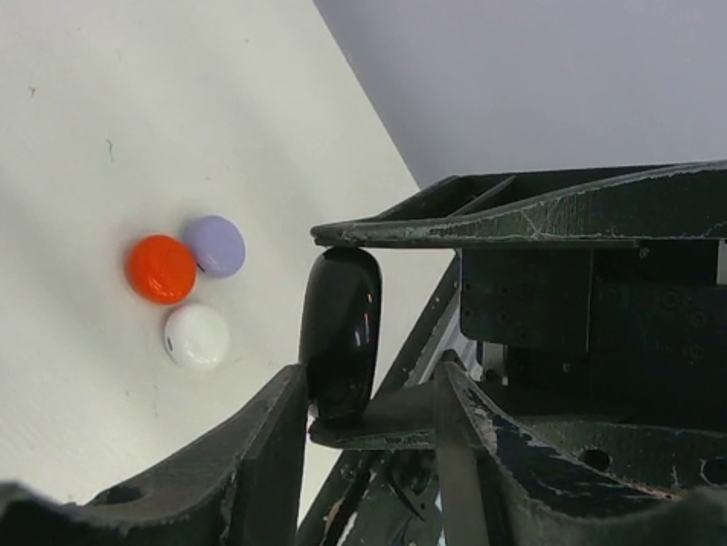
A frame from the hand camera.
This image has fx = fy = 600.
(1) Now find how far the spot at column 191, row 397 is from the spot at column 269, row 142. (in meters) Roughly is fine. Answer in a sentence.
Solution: As the crow flies, the spot at column 269, row 142 to the spot at column 191, row 397 is 0.26 meters.
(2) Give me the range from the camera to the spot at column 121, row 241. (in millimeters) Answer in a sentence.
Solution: The spot at column 121, row 241 lies at roughly 410 millimeters from the camera.
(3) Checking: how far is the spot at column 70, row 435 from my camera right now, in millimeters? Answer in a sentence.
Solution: Seen from the camera, the spot at column 70, row 435 lies at a depth of 347 millimeters.
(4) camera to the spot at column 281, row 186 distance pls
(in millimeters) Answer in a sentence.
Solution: Relative to the camera, the spot at column 281, row 186 sits at a depth of 555 millimeters.
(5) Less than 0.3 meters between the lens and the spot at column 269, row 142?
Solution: no
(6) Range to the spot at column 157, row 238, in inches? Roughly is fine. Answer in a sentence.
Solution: The spot at column 157, row 238 lies at roughly 16 inches from the camera.
